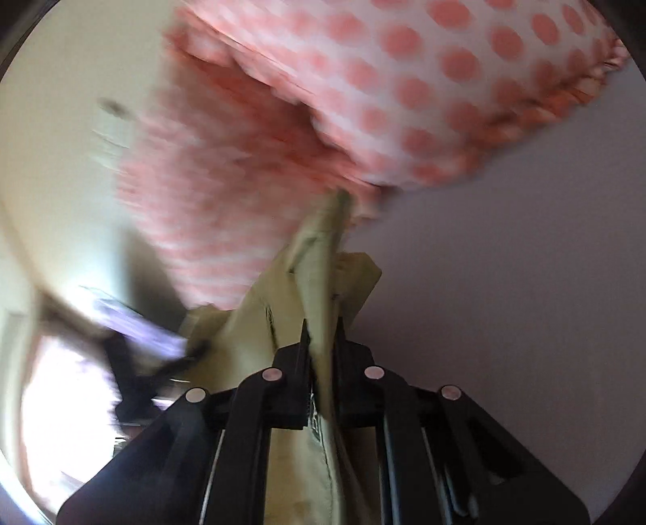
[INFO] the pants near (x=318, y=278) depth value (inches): 5
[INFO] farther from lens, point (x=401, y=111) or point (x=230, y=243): point (x=230, y=243)
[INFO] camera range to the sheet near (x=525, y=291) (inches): 4
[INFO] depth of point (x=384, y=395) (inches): 3
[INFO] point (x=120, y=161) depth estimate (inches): 14
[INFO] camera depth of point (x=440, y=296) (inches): 6
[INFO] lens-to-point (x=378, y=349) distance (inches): 6
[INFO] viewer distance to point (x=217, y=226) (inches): 14
